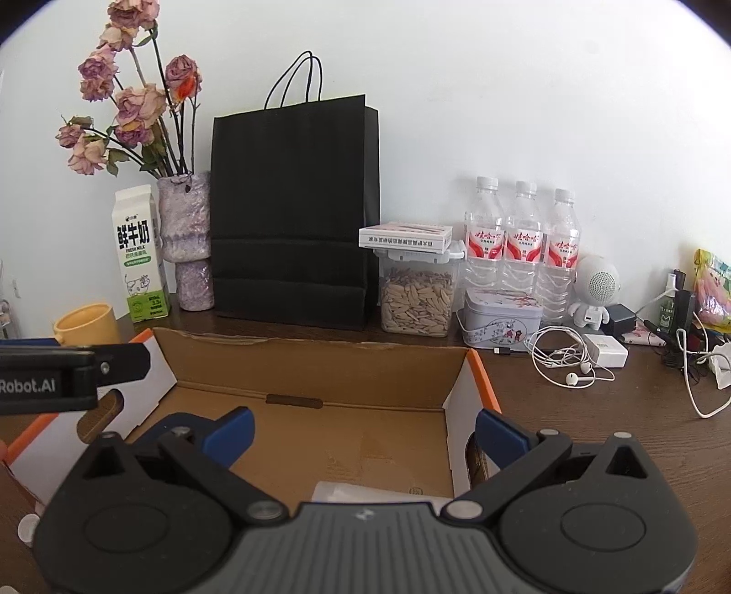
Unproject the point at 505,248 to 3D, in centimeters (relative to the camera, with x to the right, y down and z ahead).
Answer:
(20.6, -12.2, 46.7)

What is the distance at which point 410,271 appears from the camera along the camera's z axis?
441mm

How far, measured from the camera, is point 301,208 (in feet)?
1.431

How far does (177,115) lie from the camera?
37.2 centimetres

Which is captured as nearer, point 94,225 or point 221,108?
point 221,108

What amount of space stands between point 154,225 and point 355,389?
1.436 feet

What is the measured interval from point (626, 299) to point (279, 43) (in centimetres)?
76.7

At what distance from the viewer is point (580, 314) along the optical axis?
47.3cm

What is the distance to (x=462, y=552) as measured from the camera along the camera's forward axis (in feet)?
0.145

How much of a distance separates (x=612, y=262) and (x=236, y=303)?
2.095 ft

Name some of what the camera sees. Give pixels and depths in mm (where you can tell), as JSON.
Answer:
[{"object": "clear plastic container", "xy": [366, 494]}, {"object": "open cardboard box", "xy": [320, 366], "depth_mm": 306}]

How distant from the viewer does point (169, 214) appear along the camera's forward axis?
0.462 meters

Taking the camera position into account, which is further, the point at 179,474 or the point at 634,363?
the point at 634,363

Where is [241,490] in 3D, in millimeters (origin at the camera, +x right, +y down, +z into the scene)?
(-26, 33, 61)

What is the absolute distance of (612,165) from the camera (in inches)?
15.84

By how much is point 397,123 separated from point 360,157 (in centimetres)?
13.8

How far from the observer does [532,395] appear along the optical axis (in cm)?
33.6

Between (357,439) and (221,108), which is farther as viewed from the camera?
(221,108)
